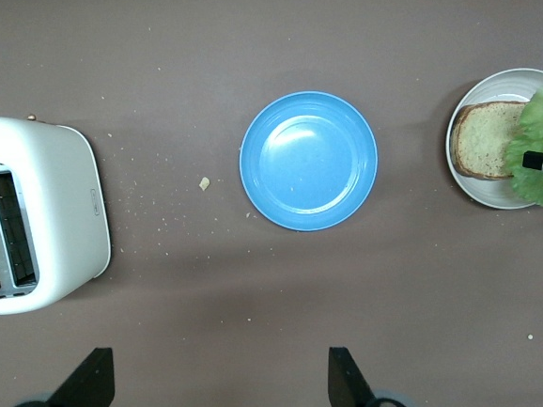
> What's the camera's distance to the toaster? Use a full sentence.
The picture puts the toaster at a depth of 39.3 cm.
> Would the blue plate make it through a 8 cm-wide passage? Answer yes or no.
no
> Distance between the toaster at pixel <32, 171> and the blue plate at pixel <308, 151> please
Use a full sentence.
Taking depth into account, the toaster at pixel <32, 171> and the blue plate at pixel <308, 151> are 35.8 cm apart.
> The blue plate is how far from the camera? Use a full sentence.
Along the camera's viewing axis, the blue plate is 53.7 cm out.
